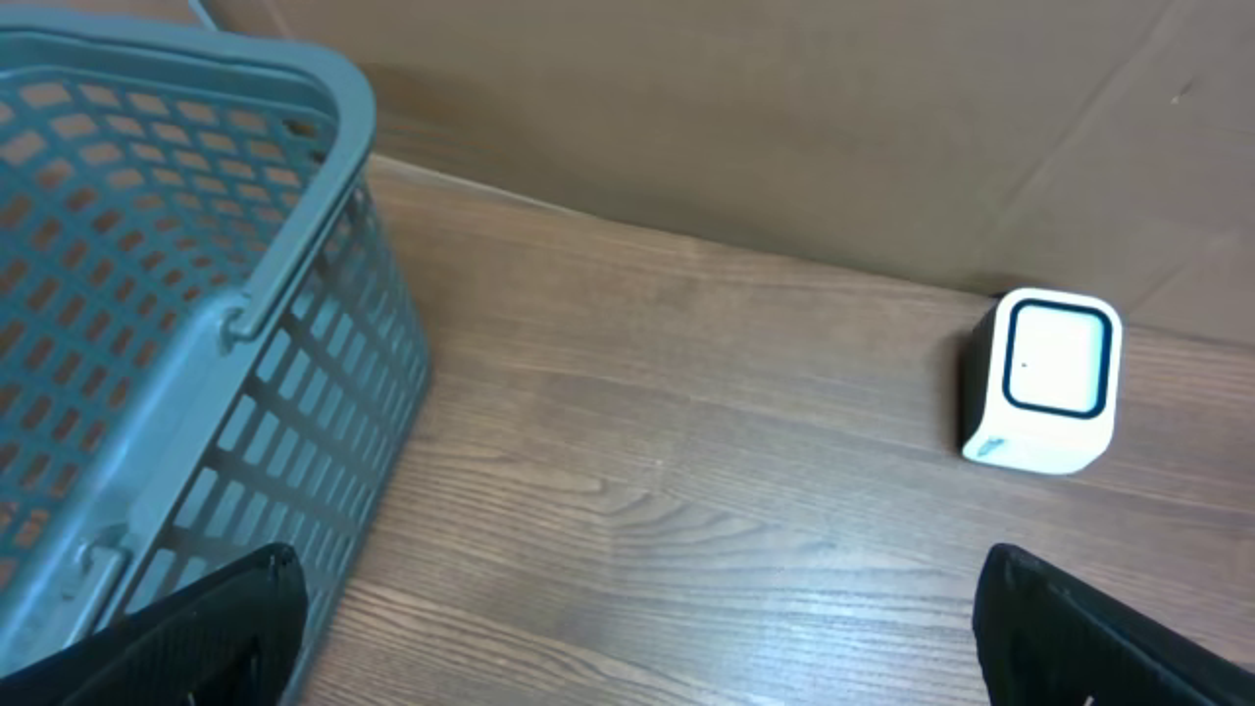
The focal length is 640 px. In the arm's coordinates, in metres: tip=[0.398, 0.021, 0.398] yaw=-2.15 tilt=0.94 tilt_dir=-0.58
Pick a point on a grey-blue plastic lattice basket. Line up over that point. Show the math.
Grey-blue plastic lattice basket: pixel (250, 448)
Where the gripper would land: (630, 663)
Error right in the image ≈ -0.186 m
Error up in the image ≈ 0.087 m
Image right, in the arm's axes = (cos(yaw), sin(yaw)) = (cos(-2.15), sin(-2.15)) = (-0.547, -0.837)
Image up, in the arm's axes = (-sin(yaw), cos(yaw)) = (0.837, -0.547)
Move = error right · image right + error up · image up = -0.186 · (-0.547, -0.837) + 0.087 · (0.837, -0.547) = (0.175, 0.108) m
Target = tip + move = (0.398, 0.021) + (0.175, 0.108) = (0.573, 0.129) m
Length of the move = √(0.175² + 0.108²) = 0.206 m
Lined up already (within 0.02 m)? 0.206 ≥ 0.02, so no
